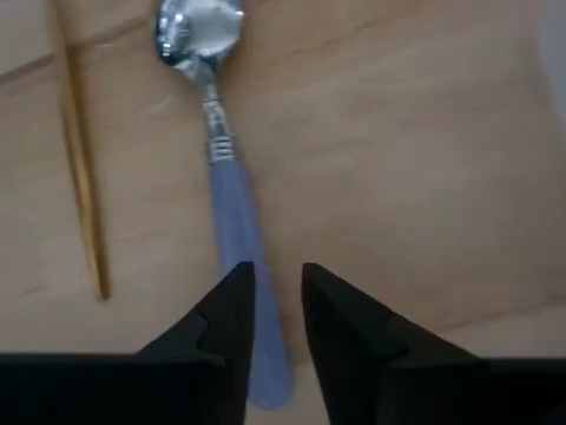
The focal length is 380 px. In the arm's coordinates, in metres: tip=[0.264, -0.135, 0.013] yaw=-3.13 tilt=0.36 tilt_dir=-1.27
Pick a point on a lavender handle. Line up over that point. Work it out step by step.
Lavender handle: at (238, 235)
Where the gripper would land: (284, 269)
Error right in the image ~ -0.016 m
Error up in the image ~ 0.013 m
Image right, in the arm's axes = (cos(yaw), sin(yaw)) = (cos(-3.13), sin(-3.13)) = (-1.000, -0.012)
Image up, in the arm's axes = (-sin(yaw), cos(yaw)) = (0.012, -1.000)
Move = error right * image right + error up * image up = -0.016 * (-1.000, -0.012) + 0.013 * (0.012, -1.000) = (0.016, -0.013) m
Goal = tip + move = (0.264, -0.135) + (0.016, -0.013) = (0.280, -0.148) m
Distance to move = sqrt(0.016**2 + (-0.013)**2) = 0.021 m
Already lined up (within 0.02 m)? 0.021 >= 0.02, so no
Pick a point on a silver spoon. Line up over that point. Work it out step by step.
Silver spoon: at (199, 24)
Where the gripper would land: (284, 269)
Error right in the image ~ -0.029 m
Error up in the image ~ 0.087 m
Image right, in the arm's axes = (cos(yaw), sin(yaw)) = (cos(-3.13), sin(-3.13)) = (-1.000, -0.012)
Image up, in the arm's axes = (-sin(yaw), cos(yaw)) = (0.012, -1.000)
Move = error right * image right + error up * image up = -0.029 * (-1.000, -0.012) + 0.087 * (0.012, -1.000) = (0.030, -0.087) m
Goal = tip + move = (0.264, -0.135) + (0.030, -0.087) = (0.294, -0.222) m
Distance to move = sqrt(0.030**2 + (-0.087)**2) = 0.092 m
Already lined up (within 0.02 m)? 0.092 >= 0.02, so no
